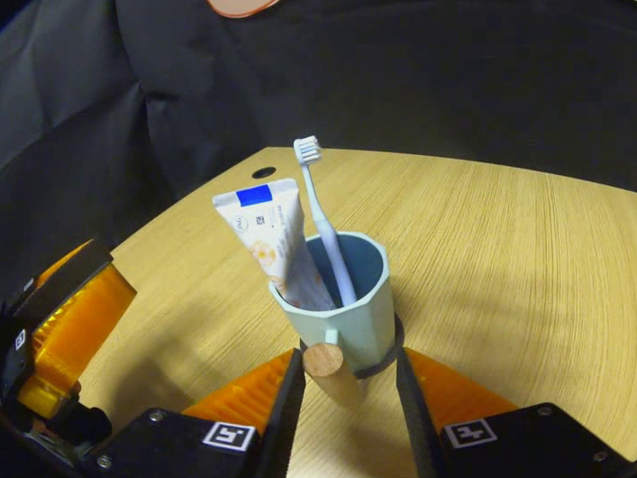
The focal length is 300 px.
Of the wooden desktop at [532, 261] and the pale blue cup at [351, 319], the camera is farther from the wooden desktop.
Between point [250, 237] and point [226, 267], the lens is nearest to point [250, 237].
As the crow flies, point [499, 360] to point [468, 93] is 0.354 meters.
For point [129, 257] versus point [468, 93], closer to the camera is point [468, 93].
Seen from the camera, point [499, 360] lies at a depth of 0.154 meters.
The distance from the camera to point [313, 35] comes out to 0.337 meters.
